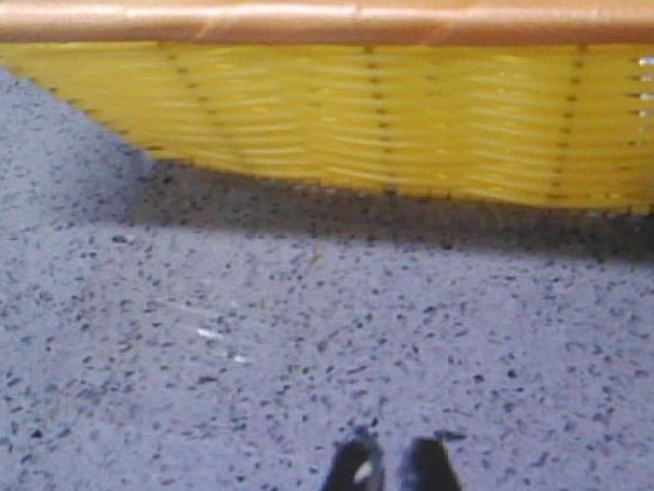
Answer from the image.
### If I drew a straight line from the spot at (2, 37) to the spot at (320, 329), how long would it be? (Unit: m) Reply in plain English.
Around 0.098 m.

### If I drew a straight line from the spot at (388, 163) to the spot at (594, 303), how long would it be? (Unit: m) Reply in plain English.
Around 0.065 m.

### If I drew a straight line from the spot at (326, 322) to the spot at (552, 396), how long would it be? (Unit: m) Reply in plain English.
Around 0.057 m.

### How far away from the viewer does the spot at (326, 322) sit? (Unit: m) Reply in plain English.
Estimated at 0.205 m.

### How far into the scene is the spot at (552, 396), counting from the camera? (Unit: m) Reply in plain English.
Its depth is about 0.180 m.

